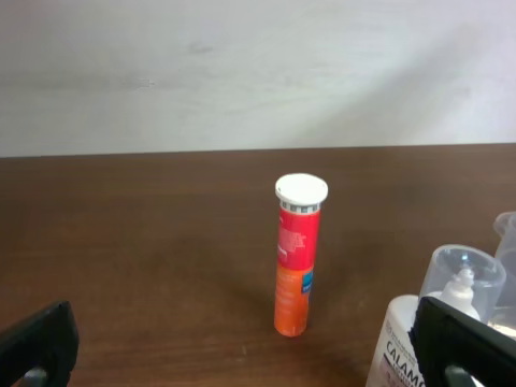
Input: The white lotion bottle located at (458, 286) sits toward which compass direction, east or west, if this photo was taken with the camera level and looking north?
Output: east
Input: To grab the white lotion bottle located at (458, 286), should the operator jog the gripper to the left or right, as seen in the camera image?
Output: right
